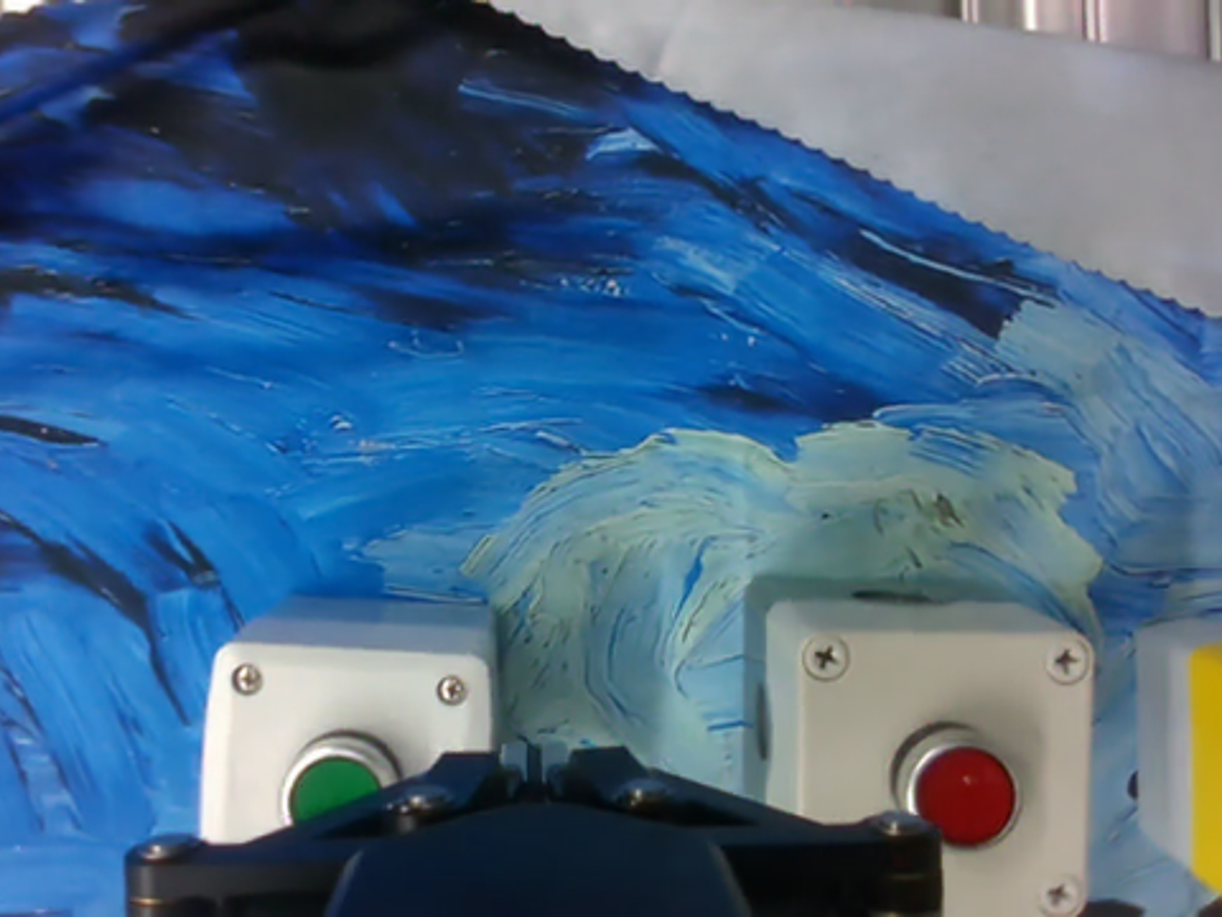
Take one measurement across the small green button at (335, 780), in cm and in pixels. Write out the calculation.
Actual size ≈ 2.1 cm
Opposite edges: (289, 800), (367, 767)
Size in pixels = √((367 - 289)² + (800 - 767)²) = 85 px
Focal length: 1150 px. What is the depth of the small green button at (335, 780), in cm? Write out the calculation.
Distance = focal length × actual size / size in pixels = 1150 × 2.1 / 85 = 28.4 cm
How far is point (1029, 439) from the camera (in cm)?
36.7
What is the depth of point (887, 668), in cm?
28.7
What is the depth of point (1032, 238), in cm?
36.3
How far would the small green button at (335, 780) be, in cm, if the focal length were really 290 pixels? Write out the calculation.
Distance = focal length × actual size / size in pixels = 290 × 2.1 / 85 = 7.2 cm
